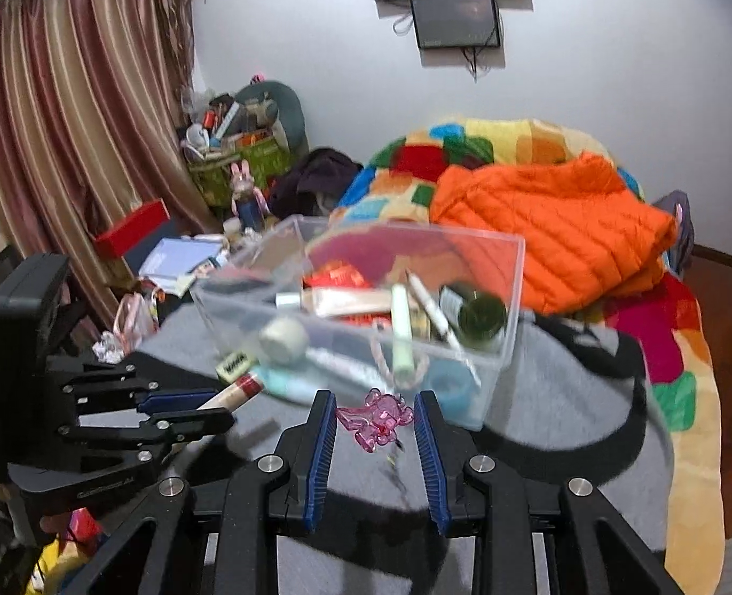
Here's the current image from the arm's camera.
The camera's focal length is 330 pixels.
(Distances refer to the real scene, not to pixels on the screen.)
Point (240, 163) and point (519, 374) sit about 129.7 cm from each other.
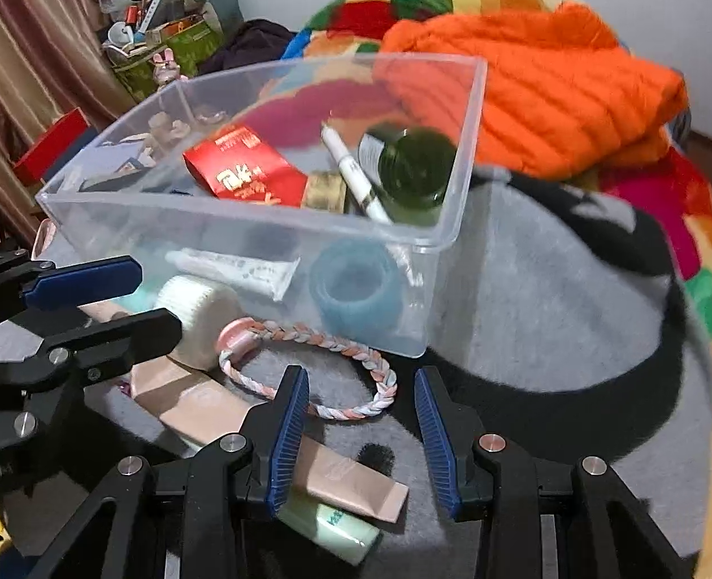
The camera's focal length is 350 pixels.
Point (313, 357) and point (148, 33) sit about 191.7 cm from each other.
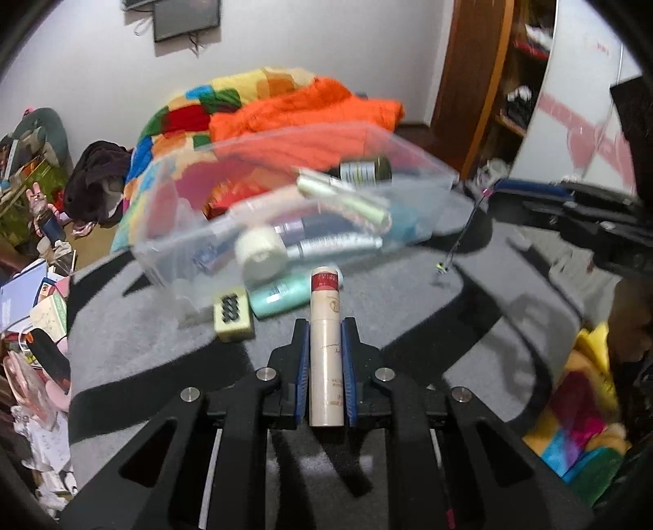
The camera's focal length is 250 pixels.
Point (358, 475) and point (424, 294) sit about 14.5 cm from each other.
